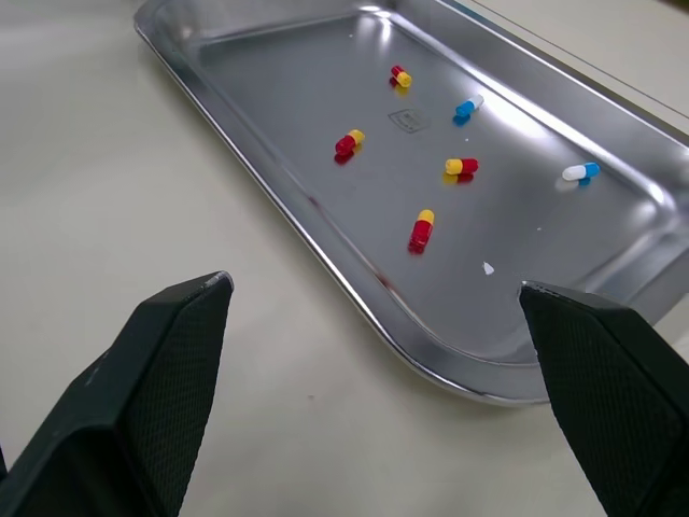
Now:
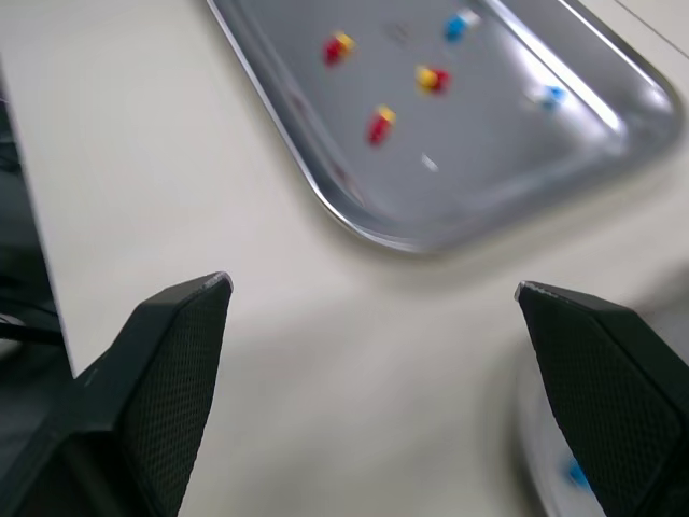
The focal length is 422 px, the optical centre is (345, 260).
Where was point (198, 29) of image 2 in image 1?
[190, 137]
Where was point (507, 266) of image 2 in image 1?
hidden
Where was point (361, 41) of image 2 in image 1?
[373, 135]
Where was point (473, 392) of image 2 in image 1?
out of view
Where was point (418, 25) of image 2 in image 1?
[427, 112]
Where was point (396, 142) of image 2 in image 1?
[440, 248]
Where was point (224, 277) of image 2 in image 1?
on the gripper
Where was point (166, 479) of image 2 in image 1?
on the gripper
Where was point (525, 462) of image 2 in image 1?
out of view
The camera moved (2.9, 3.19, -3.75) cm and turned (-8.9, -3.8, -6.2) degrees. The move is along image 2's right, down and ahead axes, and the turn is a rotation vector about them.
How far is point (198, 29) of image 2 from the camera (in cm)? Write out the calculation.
In image 1: (190, 137)
Lens distortion: small
Without the rotation = (190, 137) rotated by (8.9, 3.8, 6.2) degrees = (231, 50)
Shift in x = 231 - 198 = 33 px
Pixels from centre = 231 - 345 = -114 px
Depth = (focal length * move right - pixels from centre * move ahead) / shift = (422 * 2.9 - (-114) * (-3.75)) / 33 = (1223.8 - 427.5) / 33 = 796.3 / 33 = 24.1 cm
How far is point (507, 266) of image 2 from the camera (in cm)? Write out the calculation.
In image 1: hidden, so can't triangulate
Depth by eye ≈ 18.3 cm
